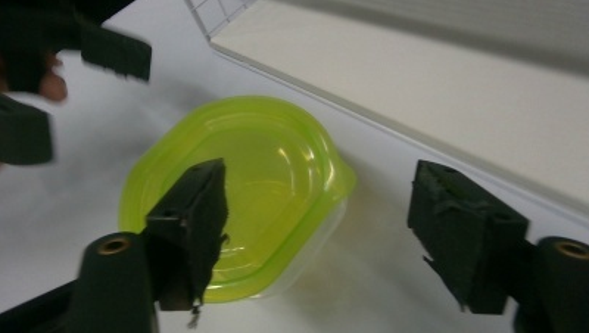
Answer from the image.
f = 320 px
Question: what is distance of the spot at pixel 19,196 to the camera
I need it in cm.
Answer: ~26.9 cm

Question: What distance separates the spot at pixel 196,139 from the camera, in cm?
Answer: ~17.1 cm

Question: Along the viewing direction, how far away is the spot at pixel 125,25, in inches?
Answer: ~15.8 in

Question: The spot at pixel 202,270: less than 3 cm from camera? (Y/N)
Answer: N

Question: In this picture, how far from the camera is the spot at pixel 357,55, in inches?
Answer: ~9.6 in

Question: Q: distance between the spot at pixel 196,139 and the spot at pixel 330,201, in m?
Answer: ~0.083 m

